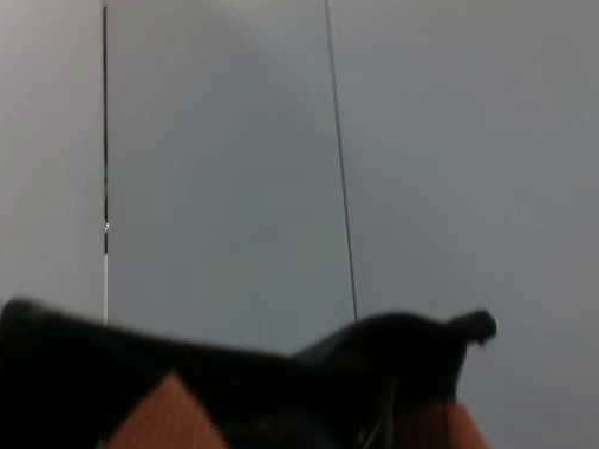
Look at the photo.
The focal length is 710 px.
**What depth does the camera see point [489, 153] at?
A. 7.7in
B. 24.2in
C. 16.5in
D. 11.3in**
B

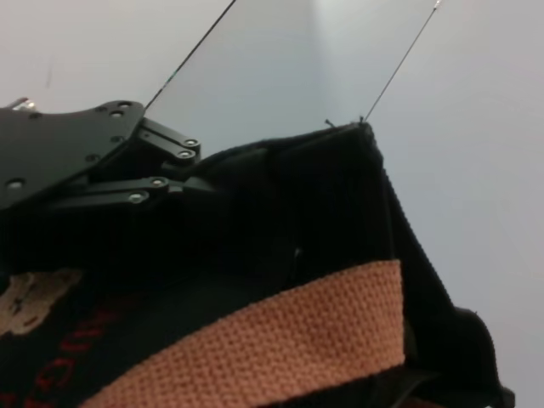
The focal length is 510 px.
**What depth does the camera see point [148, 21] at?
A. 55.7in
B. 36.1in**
B

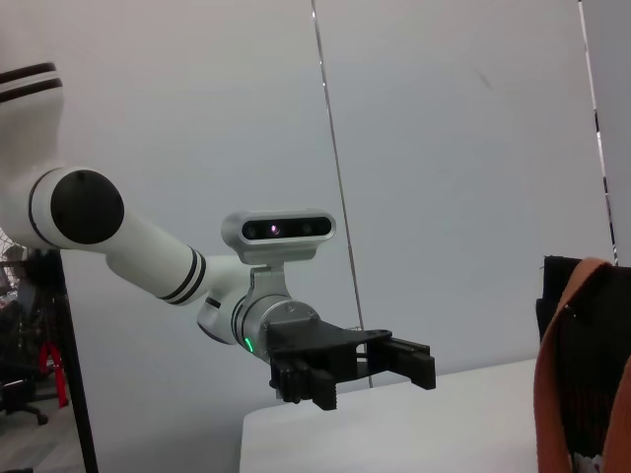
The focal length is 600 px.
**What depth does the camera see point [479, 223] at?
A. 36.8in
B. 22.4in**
A

